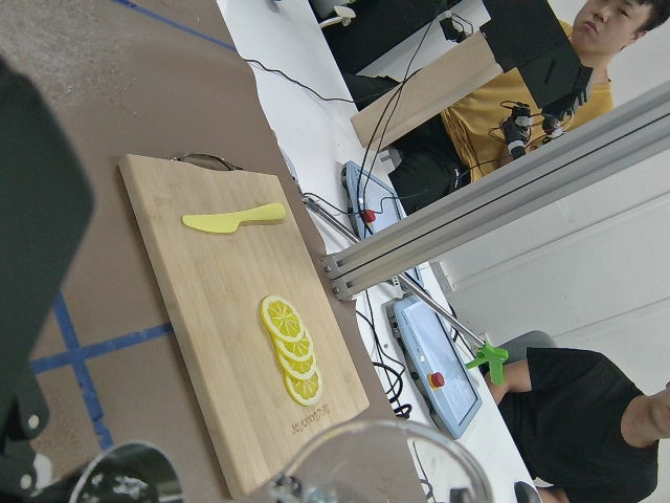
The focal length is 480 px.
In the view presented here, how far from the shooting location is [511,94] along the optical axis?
1566mm

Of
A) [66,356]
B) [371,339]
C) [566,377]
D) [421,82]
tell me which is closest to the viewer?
[66,356]

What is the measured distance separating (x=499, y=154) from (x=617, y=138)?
3.778ft

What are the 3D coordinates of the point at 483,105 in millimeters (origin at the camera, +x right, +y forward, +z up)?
(481, 1586, 473)

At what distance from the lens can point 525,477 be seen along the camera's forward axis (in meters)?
1.232

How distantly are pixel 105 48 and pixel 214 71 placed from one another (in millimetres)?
179

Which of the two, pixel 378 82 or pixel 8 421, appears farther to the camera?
pixel 378 82

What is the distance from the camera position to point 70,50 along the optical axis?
0.486 meters

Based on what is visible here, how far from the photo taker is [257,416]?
453 mm

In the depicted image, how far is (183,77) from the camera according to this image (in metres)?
0.622

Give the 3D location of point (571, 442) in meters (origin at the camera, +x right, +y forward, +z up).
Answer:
(0.695, 1.429, -0.571)

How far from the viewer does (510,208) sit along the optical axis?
0.556 meters

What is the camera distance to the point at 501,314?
2478 millimetres

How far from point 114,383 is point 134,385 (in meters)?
0.017

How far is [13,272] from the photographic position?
79 millimetres

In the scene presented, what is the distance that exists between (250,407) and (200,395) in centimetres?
5.1

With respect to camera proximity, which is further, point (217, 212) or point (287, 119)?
point (287, 119)
